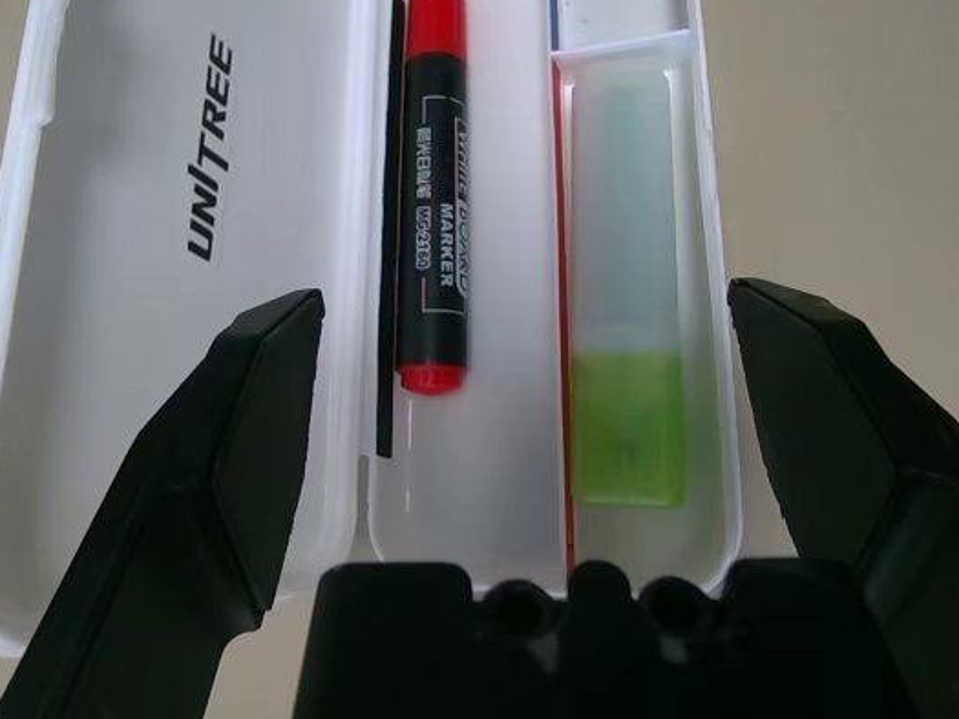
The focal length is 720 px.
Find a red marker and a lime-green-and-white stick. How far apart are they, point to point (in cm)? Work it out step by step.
Red marker: pixel (433, 190), depth ≈ 19.0 cm
Lime-green-and-white stick: pixel (629, 298), depth ≈ 17.8 cm
Gap across the image ≈ 5.6 cm
Depth gap = 19.0 - 17.8 = 1.2 cm
Straight-line distance = √(gap across the image² + depth gap²) = √(5.6² + 1.2²) = 5.7 cm
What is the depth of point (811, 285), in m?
0.173
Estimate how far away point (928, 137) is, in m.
0.174
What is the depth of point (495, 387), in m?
0.182
